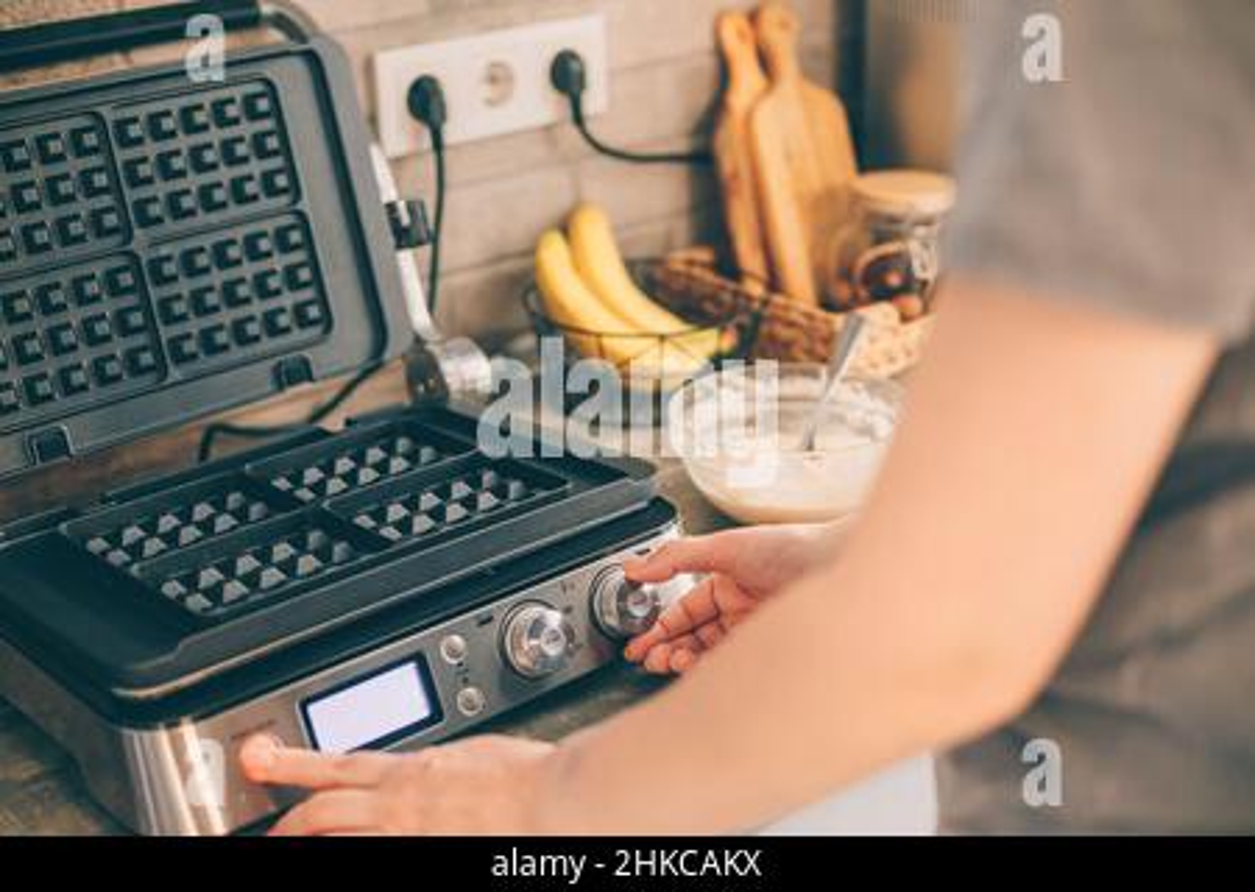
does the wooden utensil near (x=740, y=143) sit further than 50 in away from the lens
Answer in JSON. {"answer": true}
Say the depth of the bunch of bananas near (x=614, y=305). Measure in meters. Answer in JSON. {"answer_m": 2.315}
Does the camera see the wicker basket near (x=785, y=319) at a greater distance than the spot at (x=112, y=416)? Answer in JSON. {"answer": true}
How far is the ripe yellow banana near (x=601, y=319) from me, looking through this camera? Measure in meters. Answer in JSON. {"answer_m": 2.287}
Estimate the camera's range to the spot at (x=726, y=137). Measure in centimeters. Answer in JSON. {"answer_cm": 242.4}
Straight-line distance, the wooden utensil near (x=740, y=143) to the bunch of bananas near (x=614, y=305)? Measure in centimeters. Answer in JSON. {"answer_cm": 21.1}
